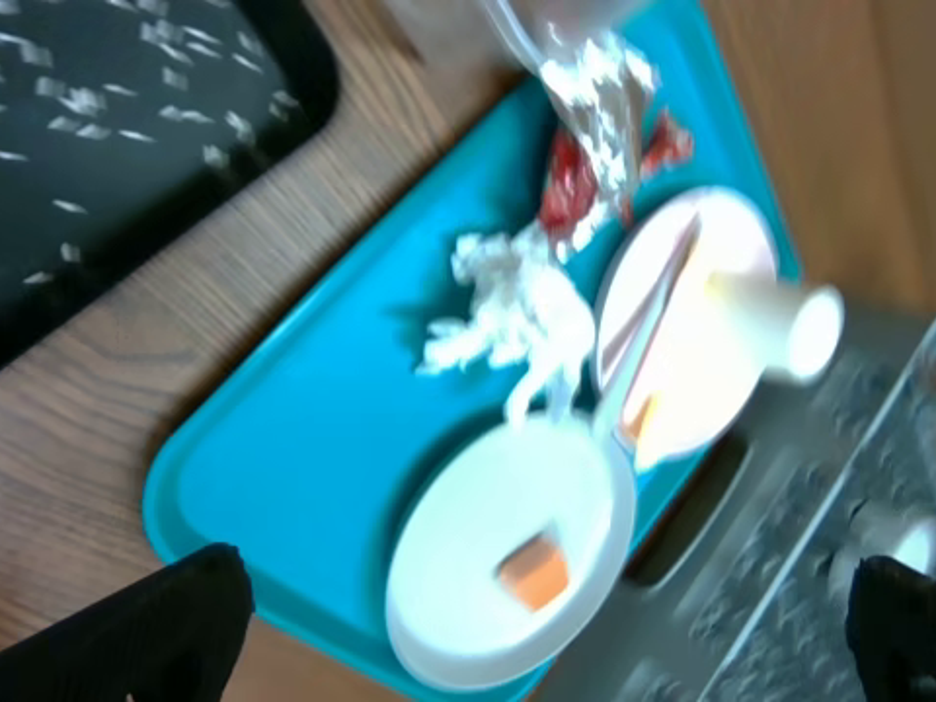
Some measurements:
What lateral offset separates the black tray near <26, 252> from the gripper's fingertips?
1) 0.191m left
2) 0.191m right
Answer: 1)
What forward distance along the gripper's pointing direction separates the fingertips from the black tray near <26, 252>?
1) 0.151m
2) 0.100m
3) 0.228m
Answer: 1)
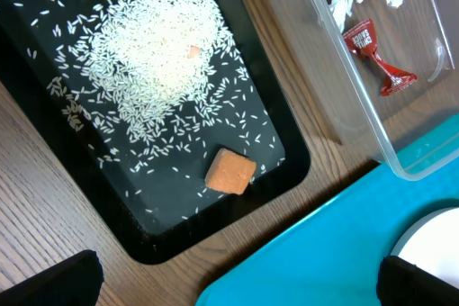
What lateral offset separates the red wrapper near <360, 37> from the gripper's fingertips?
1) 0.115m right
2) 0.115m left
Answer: 1)
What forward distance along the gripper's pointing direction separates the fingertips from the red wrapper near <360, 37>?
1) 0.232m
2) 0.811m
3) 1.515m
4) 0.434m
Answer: 1)
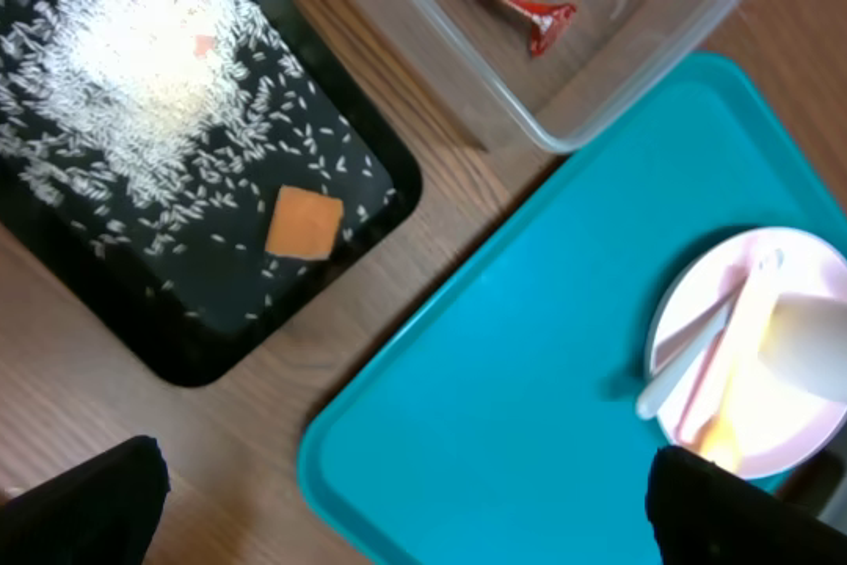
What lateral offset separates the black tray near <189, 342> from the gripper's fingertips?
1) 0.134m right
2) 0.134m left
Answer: 2)
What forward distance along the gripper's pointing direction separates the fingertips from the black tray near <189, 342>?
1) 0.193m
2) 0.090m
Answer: 1)
